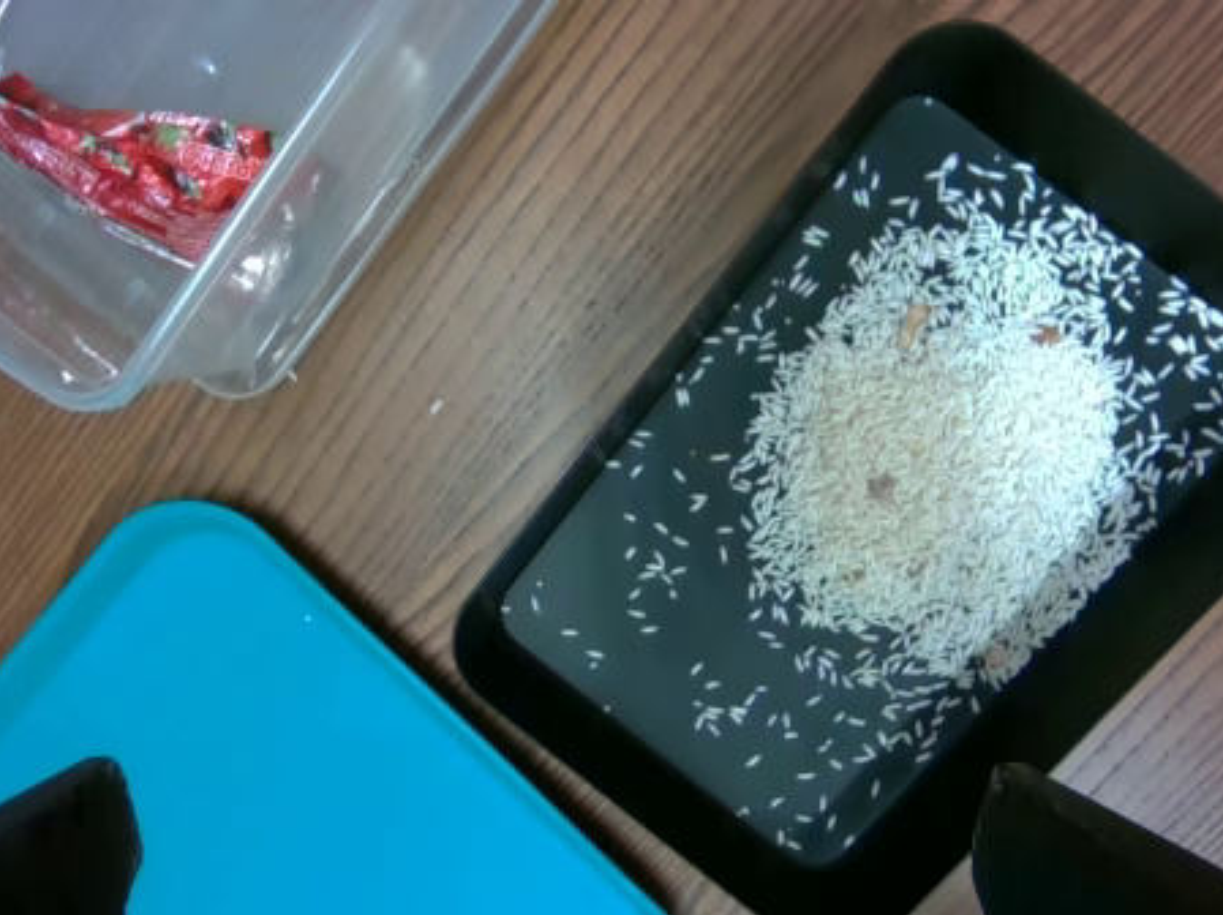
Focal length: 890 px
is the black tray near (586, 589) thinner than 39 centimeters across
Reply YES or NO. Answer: YES.
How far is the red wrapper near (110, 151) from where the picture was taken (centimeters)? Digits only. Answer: 31.4
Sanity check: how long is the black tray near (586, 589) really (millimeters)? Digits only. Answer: 287
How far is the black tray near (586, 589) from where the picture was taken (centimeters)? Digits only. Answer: 34.4
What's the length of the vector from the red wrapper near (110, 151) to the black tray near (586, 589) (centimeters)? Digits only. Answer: 23.7
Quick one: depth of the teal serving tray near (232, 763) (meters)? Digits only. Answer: 0.373
